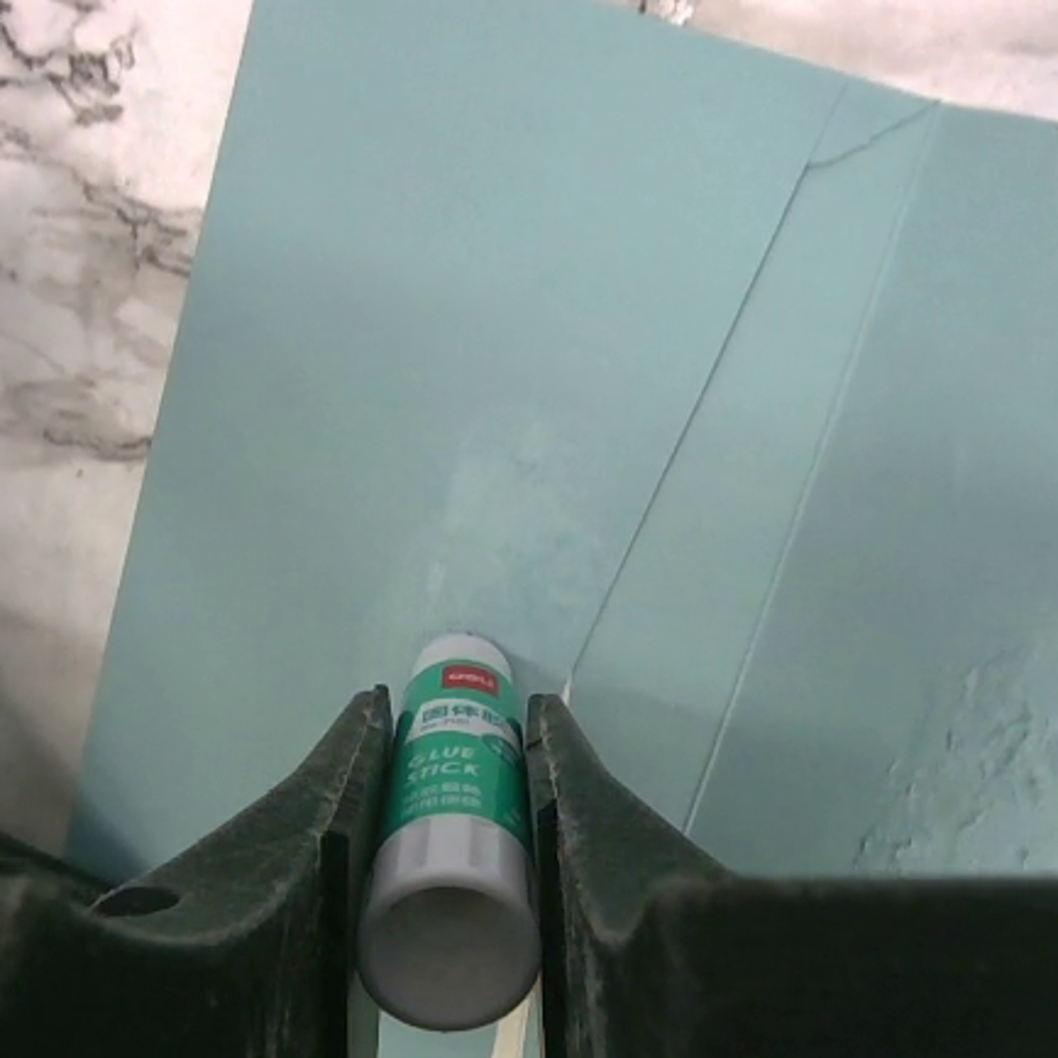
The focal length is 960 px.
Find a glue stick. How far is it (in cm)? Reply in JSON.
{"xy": [448, 927], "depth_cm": 9.8}
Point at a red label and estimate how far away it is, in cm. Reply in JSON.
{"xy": [470, 678], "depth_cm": 14.5}
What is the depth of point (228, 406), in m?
0.168
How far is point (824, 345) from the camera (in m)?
0.157
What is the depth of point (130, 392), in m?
0.169
